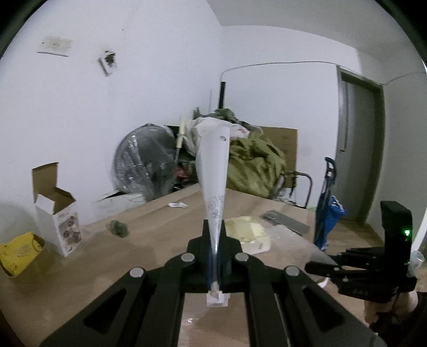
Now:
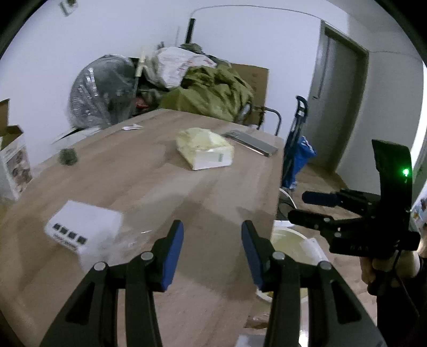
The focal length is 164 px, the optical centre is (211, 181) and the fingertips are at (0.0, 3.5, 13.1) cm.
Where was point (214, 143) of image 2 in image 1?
[256, 234]
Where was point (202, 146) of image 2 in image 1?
[245, 238]
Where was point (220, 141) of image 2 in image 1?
[260, 231]
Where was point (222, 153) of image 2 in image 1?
[262, 243]
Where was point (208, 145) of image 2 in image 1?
[250, 237]
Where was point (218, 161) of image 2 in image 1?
[258, 249]
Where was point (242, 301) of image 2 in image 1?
out of view
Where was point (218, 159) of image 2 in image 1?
[258, 247]
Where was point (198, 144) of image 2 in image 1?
[242, 236]
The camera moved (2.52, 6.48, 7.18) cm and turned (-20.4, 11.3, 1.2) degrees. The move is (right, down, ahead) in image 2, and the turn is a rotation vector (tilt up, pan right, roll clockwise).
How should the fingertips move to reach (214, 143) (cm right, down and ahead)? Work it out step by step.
In image 1: (256, 234)
Lens distortion: too large to triangulate
Depth ≈ 32.6 cm
Right of the camera ≈ 0.7 cm
Down from the camera ≈ -7.8 cm
From the fingertips = (right, down, depth) − fingertips = (0.7, -7.8, 32.6) − (0.0, 3.5, 13.1) = (0.7, -11.3, 19.5) cm
If I closed now, would that point be between the fingertips? no
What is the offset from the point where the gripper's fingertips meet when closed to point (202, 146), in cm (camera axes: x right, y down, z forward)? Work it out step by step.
In image 1: (245, 238)
Lens distortion: too large to triangulate
Depth ≈ 32.4 cm
Right of the camera ≈ -1.7 cm
Down from the camera ≈ -7.1 cm
From the fingertips = (right, down, depth) − fingertips = (-1.7, -7.1, 32.4) − (0.0, 3.5, 13.1) = (-1.7, -10.6, 19.3) cm
If I closed now, would that point be between the fingertips? no
